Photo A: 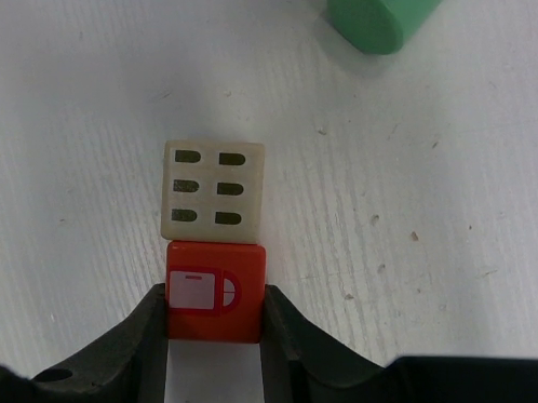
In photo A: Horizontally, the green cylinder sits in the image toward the right.
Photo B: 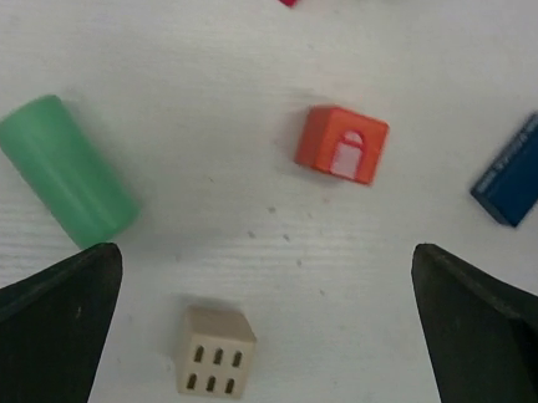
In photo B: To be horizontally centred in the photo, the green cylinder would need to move right.
